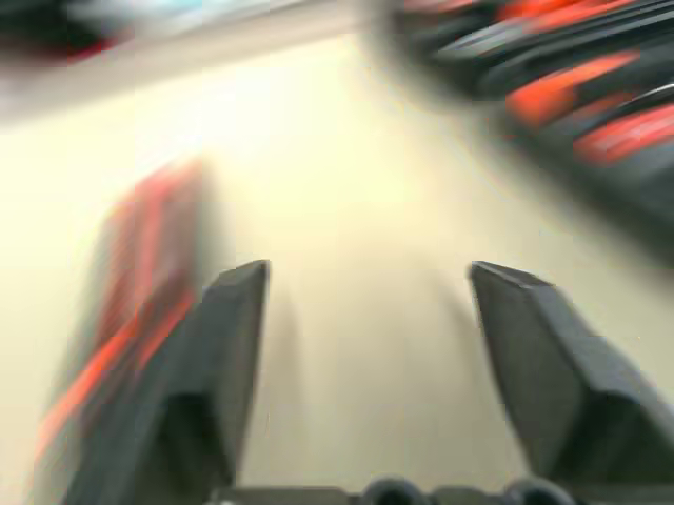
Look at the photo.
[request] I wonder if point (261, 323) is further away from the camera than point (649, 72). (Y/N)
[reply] N
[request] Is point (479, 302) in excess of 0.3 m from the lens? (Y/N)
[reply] N
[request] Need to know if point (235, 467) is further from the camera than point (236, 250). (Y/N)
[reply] N
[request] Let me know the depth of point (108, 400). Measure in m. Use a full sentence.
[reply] Along the camera's viewing axis, point (108, 400) is 0.108 m out.
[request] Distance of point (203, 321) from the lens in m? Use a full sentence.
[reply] Seen from the camera, point (203, 321) lies at a depth of 0.070 m.
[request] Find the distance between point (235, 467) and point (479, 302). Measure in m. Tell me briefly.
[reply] Straight-line distance, point (235, 467) to point (479, 302): 0.074 m.
